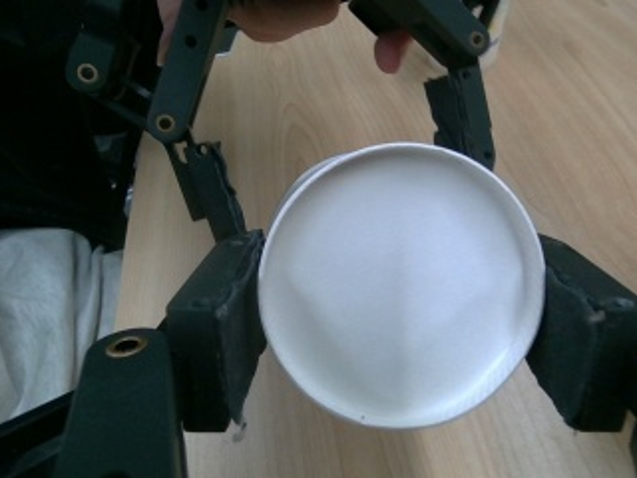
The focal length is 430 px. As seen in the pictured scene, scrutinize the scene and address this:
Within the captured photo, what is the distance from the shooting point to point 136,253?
28.9 cm

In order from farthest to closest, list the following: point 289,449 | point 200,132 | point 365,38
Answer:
point 365,38
point 200,132
point 289,449

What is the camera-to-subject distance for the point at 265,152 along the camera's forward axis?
0.321 meters

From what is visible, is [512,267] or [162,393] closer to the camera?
[162,393]

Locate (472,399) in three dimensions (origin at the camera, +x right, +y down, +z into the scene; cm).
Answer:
(2.9, 3.0, 7.8)

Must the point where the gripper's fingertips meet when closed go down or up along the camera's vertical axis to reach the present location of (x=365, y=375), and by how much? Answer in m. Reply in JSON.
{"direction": "down", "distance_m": 0.020}

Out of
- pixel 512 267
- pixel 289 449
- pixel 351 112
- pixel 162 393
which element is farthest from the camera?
pixel 351 112

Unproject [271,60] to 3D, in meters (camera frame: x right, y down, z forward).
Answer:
(-0.041, -0.161, 0.395)

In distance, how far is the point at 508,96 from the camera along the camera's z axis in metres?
0.300

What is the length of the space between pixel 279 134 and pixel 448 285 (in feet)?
0.885

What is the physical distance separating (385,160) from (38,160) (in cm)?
37.3

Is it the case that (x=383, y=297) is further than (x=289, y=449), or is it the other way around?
(x=289, y=449)

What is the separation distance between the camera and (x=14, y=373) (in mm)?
229

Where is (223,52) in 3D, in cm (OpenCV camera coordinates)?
(-8.9, -17.8, 42.0)

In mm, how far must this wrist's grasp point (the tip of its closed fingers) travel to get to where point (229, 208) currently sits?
50

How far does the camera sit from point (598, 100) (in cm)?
27.9

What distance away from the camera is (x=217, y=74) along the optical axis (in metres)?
0.400

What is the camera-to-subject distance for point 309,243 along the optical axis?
0.081m

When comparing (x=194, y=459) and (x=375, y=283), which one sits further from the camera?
(x=194, y=459)

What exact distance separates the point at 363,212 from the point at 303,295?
0.76 inches

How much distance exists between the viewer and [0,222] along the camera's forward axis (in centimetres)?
31.2

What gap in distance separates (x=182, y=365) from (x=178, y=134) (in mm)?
75

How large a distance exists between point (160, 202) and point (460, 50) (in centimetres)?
24.1

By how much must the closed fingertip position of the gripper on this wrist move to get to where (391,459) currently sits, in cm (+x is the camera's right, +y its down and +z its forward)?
(1.4, 8.8, 7.2)

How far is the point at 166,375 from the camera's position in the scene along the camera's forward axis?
0.203ft

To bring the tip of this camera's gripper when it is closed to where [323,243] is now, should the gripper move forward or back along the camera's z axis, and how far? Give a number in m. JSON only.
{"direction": "back", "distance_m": 0.030}

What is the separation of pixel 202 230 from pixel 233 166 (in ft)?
0.190
